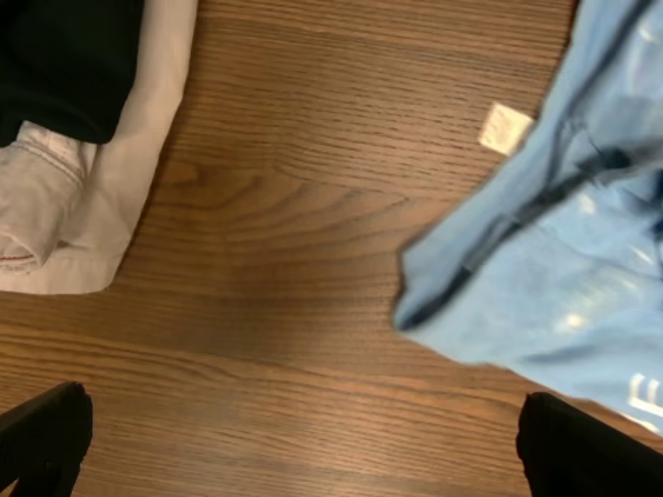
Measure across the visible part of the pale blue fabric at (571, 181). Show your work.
Physical span ≈ 23.1 cm
Edge pixels: (571, 35), (571, 395)
Span in pixels = 395 − 35 = 360 px
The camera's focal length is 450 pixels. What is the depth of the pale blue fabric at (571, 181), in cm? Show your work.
Depth = focal length × physical span ÷ span in pixels = 450 × 23.1 ÷ 360 = 28.9 cm
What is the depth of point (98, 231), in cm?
24.5
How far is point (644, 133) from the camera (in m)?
0.27
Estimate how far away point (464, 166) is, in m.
0.28
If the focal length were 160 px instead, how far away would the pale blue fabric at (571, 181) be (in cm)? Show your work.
Depth = focal length × physical span ÷ span in pixels = 160 × 23.1 ÷ 360 = 10.3 cm
